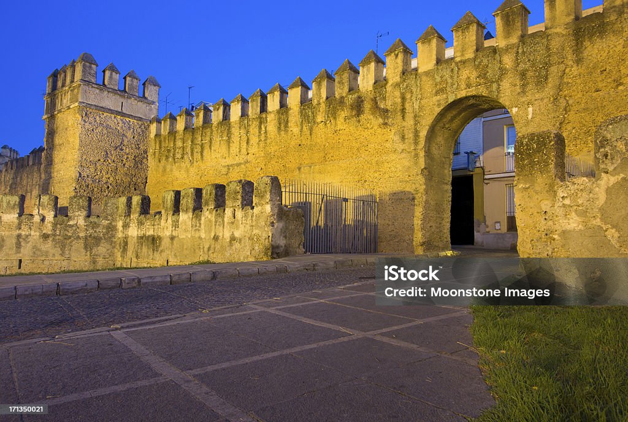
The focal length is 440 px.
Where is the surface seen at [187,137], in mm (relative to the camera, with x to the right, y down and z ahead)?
(-5428, -3183, 19125)

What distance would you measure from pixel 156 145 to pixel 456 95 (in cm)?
1419

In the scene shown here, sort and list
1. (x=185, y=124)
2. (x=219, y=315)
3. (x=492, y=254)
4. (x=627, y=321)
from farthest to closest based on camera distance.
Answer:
1. (x=185, y=124)
2. (x=492, y=254)
3. (x=219, y=315)
4. (x=627, y=321)

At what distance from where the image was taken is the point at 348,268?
8.67 meters

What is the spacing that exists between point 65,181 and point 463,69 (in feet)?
52.7

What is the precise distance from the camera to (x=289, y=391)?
2238 mm

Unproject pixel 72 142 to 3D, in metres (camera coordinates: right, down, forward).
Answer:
(-10.05, -2.84, 18.44)

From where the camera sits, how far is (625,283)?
168 inches

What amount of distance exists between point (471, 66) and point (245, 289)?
8.57 metres

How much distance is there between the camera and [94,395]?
2.18m

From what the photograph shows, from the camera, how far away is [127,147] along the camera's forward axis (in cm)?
1989

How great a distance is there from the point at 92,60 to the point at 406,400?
20.5 meters

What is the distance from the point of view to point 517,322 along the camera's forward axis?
332 centimetres

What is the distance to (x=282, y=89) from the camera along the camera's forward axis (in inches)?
637

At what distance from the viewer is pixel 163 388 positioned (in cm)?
227

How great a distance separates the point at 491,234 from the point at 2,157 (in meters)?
28.8

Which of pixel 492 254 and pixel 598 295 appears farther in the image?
pixel 492 254

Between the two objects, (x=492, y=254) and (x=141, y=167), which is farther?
(x=141, y=167)

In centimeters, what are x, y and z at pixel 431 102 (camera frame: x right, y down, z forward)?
(316, -293, 1194)

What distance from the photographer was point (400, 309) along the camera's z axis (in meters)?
4.35

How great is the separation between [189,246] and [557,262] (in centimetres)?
879

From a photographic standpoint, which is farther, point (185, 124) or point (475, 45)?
point (185, 124)

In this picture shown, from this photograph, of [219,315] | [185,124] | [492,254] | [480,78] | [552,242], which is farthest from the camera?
[185,124]
